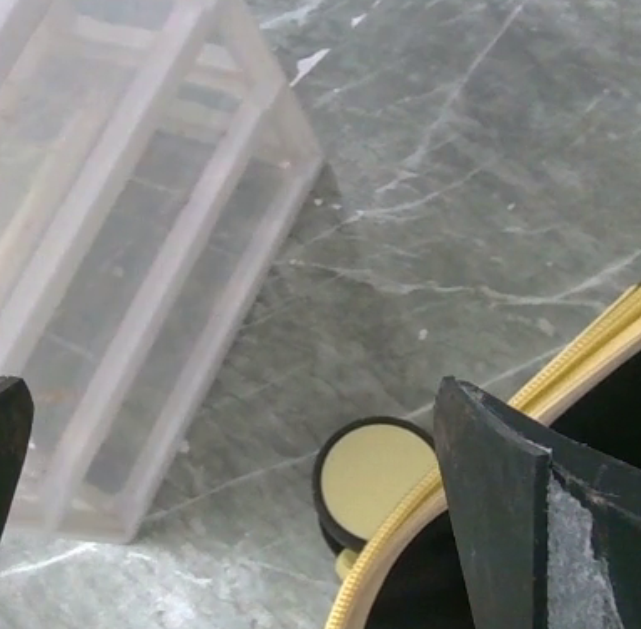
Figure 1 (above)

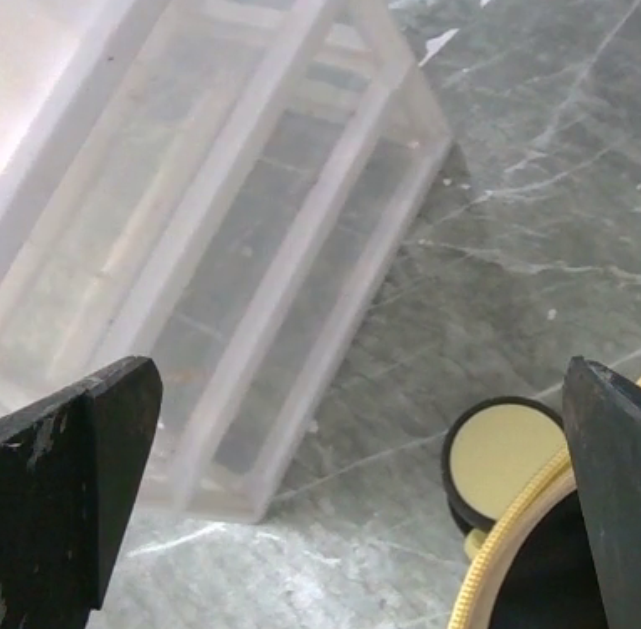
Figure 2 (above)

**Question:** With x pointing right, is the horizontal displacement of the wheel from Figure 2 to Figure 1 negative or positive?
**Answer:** negative

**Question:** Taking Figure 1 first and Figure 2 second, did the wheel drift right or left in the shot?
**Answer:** right

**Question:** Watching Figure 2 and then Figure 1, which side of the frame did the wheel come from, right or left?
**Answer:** right

